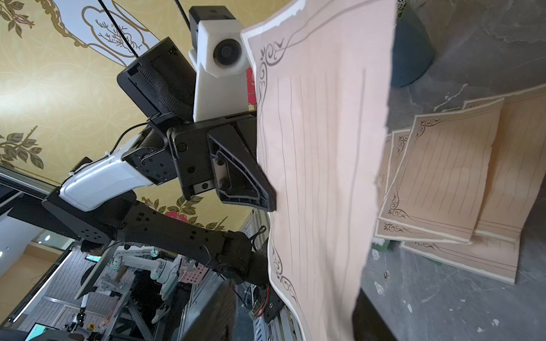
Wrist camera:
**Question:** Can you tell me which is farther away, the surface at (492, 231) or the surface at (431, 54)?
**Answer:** The surface at (431, 54)

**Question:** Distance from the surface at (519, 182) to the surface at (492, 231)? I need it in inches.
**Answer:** 2 inches

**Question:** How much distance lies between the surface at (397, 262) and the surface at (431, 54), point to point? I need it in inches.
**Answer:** 15 inches

